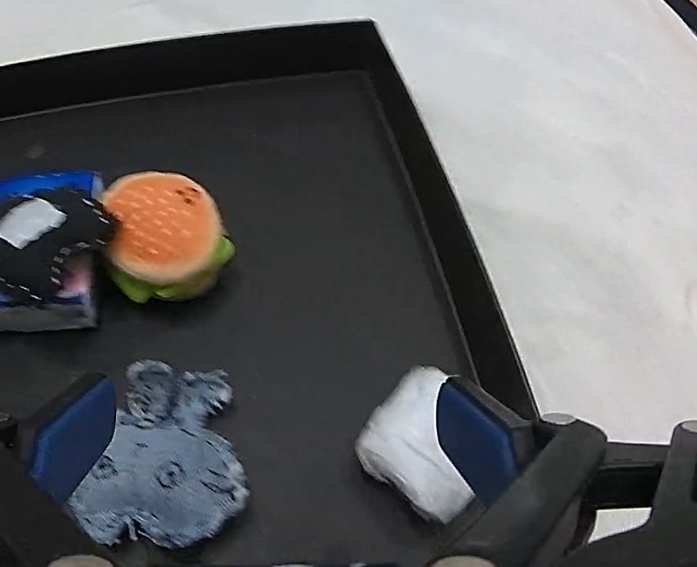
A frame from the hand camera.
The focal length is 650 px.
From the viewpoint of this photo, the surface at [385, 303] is 10.6 in away.
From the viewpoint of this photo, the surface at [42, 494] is 2.7 in away.
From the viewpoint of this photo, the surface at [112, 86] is 13.0 in away.
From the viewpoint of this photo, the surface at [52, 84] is 12.5 in away.
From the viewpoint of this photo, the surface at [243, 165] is 12.2 in away.
